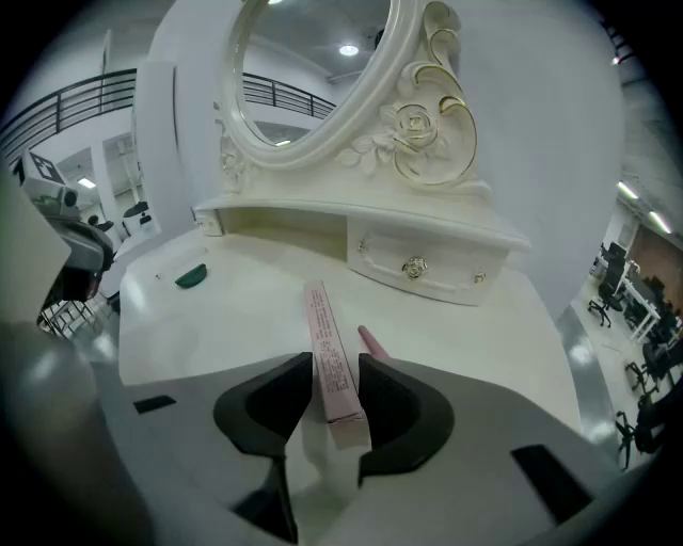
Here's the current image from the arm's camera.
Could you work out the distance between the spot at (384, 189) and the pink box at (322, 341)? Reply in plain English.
24.1 cm

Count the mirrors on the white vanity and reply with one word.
One

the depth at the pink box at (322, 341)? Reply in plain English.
Its depth is about 11.4 cm.

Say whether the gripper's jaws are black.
Yes, they are black.

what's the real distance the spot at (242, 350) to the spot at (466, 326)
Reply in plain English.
About 21.0 cm apart.

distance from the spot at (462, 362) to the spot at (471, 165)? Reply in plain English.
My estimate is 23.3 cm.

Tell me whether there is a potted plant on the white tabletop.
No, there isn't one.

